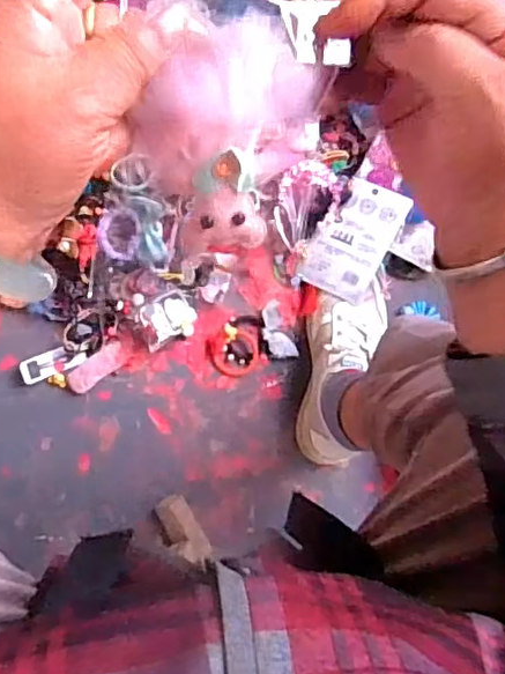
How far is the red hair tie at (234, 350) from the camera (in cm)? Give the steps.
Opposite edges: (232, 323), (232, 377)
Real size ≈ 6.5 cm
Apparent size = 377 - 323 = 54 px
Focal length ≈ 650 px
Distance = focal length · real size / apparent size = 650 · 6.5 / 54 = 78.2 cm
